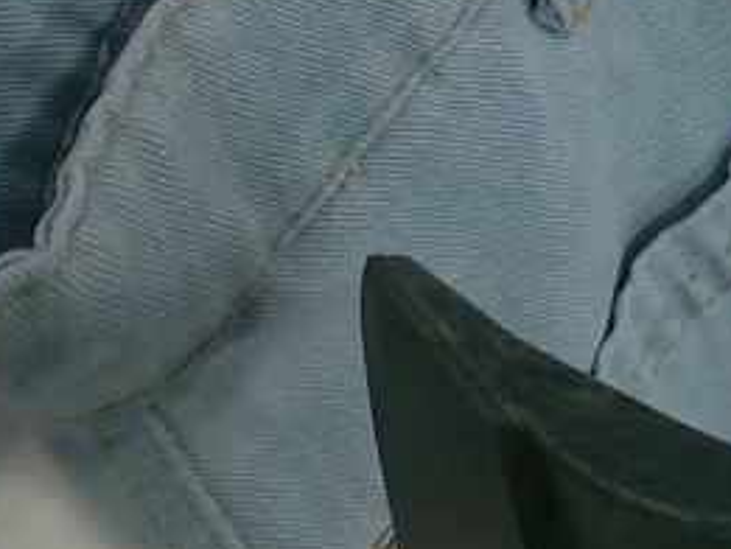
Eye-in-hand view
Input: Work out how far point column 205, row 357 is from the camera's viewpoint. Report lengths in mm.
Output: 166
Input: How far into the scene is point column 147, row 525, counting from the camera (mm)?
Output: 173
Input: Does point column 544, row 51 appear closer to the camera than point column 522, row 502 in this picture? True or false?
Output: false
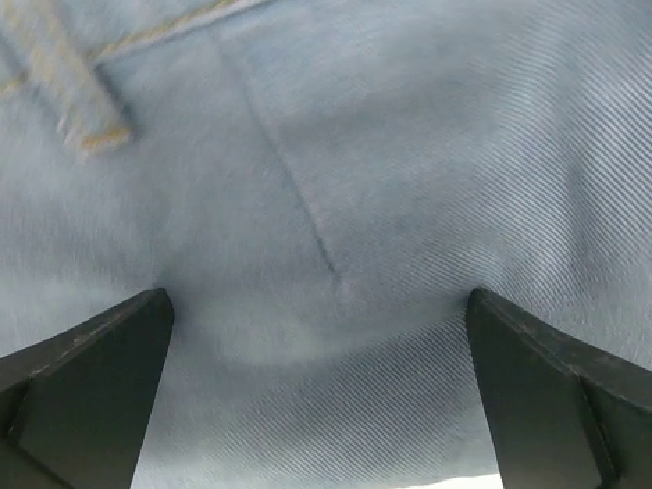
Input: Work out how far point column 414, row 110 is from the camera's viewpoint. Report lengths in mm.
Output: 131
Input: How far into the scene is point column 612, row 350, counting from the camera (mm)?
Output: 143
Input: Does point column 6, row 378 appear closer to the camera than point column 542, row 57 in this picture? True or false?
Output: true
